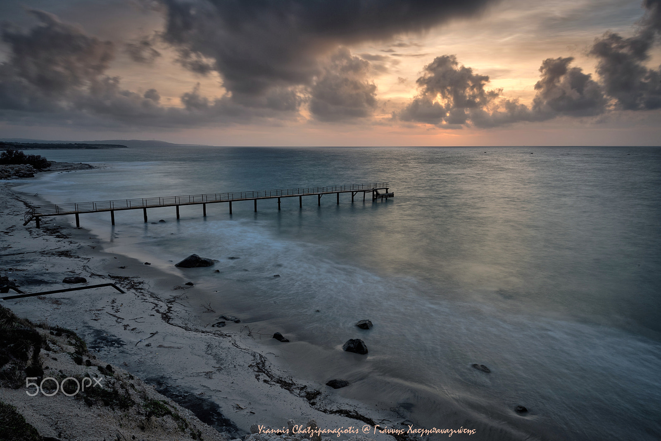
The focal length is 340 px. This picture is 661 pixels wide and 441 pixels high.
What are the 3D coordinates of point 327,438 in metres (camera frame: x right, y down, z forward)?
(-0.08, 5.54, 8.55)

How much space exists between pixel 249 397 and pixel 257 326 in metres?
5.77

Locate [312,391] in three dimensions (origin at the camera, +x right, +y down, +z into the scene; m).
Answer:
(-0.62, 5.92, 11.66)

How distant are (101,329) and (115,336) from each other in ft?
2.90

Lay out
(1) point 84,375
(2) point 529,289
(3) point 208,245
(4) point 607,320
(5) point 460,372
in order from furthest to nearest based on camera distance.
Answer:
(3) point 208,245 > (2) point 529,289 > (4) point 607,320 > (5) point 460,372 > (1) point 84,375

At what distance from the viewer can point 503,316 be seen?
18.6m

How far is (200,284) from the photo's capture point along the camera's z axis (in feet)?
68.0

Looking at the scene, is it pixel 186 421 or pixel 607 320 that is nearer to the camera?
pixel 186 421

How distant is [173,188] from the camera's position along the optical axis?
2741 inches

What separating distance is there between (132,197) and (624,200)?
83687 mm

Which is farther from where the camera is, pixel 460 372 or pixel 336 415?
pixel 460 372

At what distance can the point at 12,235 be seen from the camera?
89.0 ft

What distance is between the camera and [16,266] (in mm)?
19812

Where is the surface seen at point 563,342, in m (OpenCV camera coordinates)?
(11.32, 5.95, 16.38)

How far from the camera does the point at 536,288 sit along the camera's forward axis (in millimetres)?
22750

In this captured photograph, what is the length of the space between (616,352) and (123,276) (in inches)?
1052

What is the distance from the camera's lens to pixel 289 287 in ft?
69.7

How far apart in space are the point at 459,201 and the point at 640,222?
912 inches

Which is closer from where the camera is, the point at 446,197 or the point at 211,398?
the point at 211,398

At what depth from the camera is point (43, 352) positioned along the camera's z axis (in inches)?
300

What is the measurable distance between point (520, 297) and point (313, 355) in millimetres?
14585

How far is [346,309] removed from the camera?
1855cm

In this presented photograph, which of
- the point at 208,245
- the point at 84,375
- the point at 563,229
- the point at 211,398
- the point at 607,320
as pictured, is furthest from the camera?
the point at 563,229
